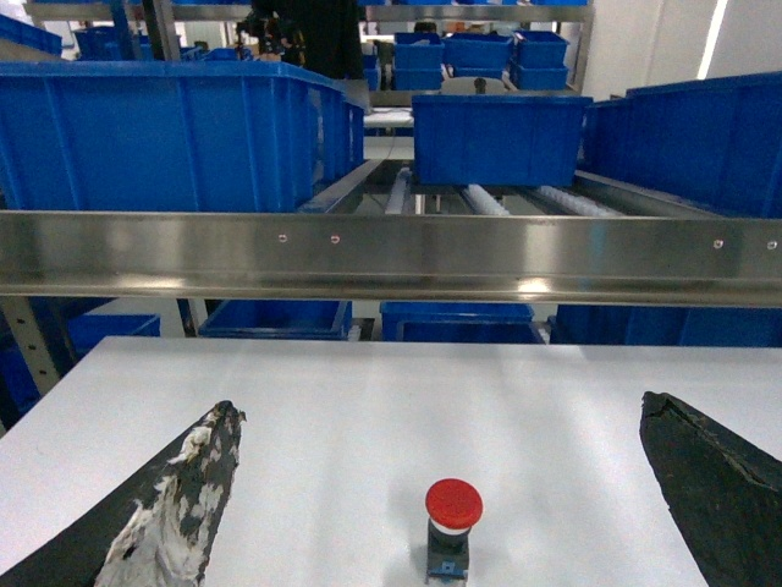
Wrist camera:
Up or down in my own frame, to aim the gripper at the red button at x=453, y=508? Move down.
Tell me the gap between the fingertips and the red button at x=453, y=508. I estimate 25.3 cm.
